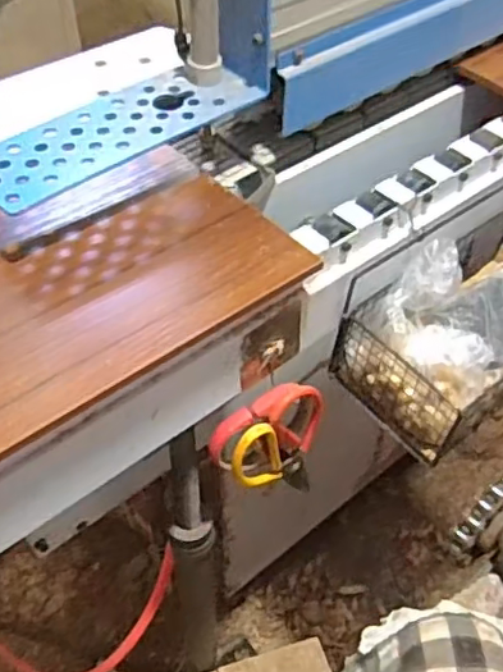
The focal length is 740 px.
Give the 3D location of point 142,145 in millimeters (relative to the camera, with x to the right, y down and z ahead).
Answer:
(-80, -140, 563)

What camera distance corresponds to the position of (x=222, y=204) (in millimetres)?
603

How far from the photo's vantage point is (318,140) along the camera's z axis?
687 millimetres

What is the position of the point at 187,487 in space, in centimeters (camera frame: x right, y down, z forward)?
(-5.8, 13.8, 67.2)

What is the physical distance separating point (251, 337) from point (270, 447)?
0.412 ft

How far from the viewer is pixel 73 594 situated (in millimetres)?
1352

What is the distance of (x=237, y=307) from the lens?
1.700 feet

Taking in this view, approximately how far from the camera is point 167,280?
1.801 ft

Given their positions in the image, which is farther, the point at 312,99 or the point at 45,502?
the point at 312,99

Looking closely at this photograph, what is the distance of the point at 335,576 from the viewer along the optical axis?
1.41 metres

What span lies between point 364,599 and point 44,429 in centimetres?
103.6

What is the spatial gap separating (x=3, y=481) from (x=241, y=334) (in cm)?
19.6

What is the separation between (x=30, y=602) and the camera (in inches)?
52.45

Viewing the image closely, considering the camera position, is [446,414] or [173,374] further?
[446,414]

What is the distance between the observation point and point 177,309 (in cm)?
52.5

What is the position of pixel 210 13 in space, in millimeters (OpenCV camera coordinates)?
(-30, -244, 584)

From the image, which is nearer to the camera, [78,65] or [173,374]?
[173,374]

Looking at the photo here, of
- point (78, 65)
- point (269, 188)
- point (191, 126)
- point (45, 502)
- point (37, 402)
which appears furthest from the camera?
point (78, 65)

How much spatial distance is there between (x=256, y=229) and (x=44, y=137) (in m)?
0.17

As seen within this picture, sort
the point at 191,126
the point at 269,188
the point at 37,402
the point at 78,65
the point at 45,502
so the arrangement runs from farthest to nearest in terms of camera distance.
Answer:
the point at 78,65 > the point at 269,188 > the point at 191,126 > the point at 45,502 > the point at 37,402

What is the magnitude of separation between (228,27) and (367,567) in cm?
109.5

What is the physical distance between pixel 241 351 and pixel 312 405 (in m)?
0.12

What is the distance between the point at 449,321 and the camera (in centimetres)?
66.1
